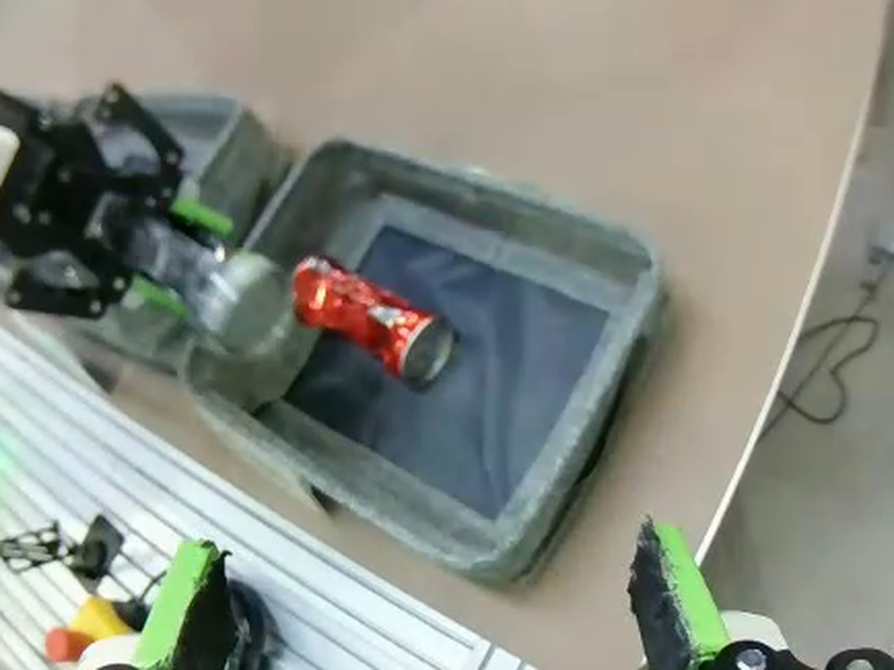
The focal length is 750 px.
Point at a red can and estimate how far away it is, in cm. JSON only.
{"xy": [369, 320], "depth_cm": 51.1}
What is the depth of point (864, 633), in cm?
110.0
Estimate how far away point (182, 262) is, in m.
0.399
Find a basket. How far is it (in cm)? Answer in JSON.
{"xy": [614, 353], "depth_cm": 41.0}
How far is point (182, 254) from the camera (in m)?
0.400
